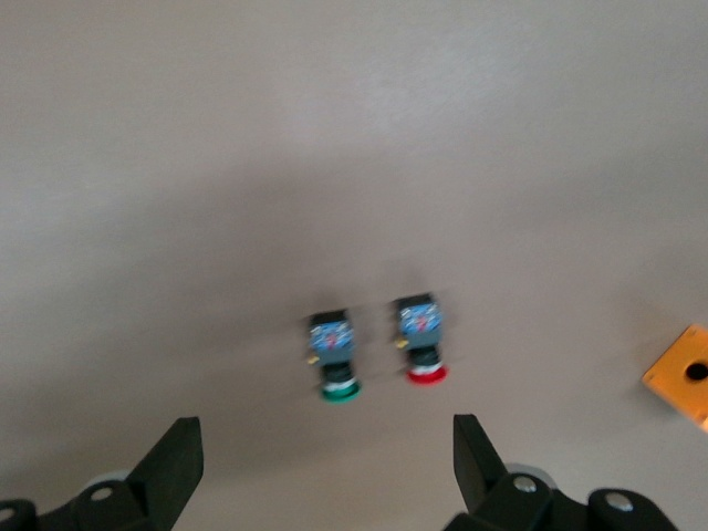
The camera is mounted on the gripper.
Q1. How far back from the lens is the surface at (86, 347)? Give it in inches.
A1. Close to 15.7 inches.

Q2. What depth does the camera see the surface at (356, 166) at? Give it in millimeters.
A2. I'd say 360 millimeters.

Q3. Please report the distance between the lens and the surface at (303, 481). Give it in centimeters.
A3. Roughly 45.2 centimeters.

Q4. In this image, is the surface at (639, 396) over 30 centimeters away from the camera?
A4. yep

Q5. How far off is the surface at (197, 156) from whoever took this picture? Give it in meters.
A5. About 0.353 meters.

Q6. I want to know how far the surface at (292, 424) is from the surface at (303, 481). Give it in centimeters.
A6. It comes to 7.3 centimeters.

